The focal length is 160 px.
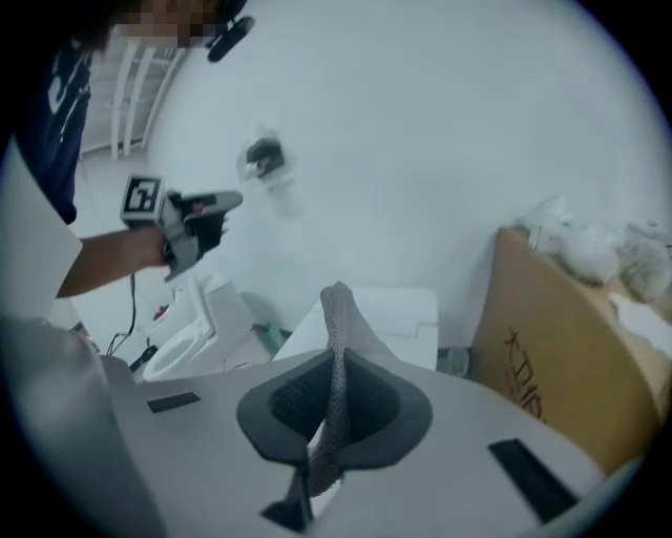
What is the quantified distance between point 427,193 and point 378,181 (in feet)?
0.553

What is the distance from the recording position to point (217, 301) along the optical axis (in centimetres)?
73.2

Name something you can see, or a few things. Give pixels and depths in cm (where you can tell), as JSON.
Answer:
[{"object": "cloth", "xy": [336, 348]}, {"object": "lid", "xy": [384, 316], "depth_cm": 45.8}]

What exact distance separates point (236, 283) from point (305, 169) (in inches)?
42.86

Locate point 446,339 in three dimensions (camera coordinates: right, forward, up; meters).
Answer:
(0.542, 0.669, -0.351)

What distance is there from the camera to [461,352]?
65.9 cm

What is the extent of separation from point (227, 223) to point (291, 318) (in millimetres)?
800

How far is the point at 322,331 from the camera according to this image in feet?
1.577

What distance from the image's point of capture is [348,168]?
1.669 ft

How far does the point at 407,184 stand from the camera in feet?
1.502

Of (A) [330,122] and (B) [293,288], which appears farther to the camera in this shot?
(B) [293,288]

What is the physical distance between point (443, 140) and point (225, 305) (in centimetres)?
118.9

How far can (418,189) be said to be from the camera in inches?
17.79

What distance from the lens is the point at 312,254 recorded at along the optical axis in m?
0.754

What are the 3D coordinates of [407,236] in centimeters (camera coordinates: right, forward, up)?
(25.0, 54.0, 11.9)

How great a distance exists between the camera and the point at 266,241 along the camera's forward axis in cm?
83.9

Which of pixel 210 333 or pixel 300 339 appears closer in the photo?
pixel 300 339
